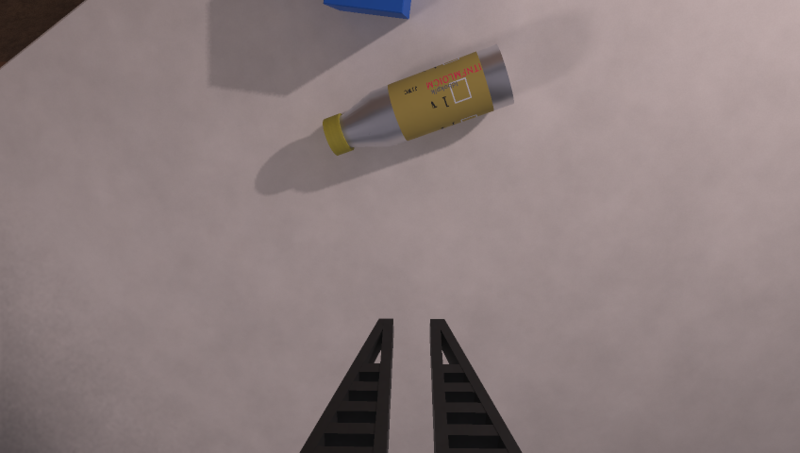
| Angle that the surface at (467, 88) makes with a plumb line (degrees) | 87° |
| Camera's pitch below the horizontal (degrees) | 70° |
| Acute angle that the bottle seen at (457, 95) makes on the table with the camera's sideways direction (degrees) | 20° |
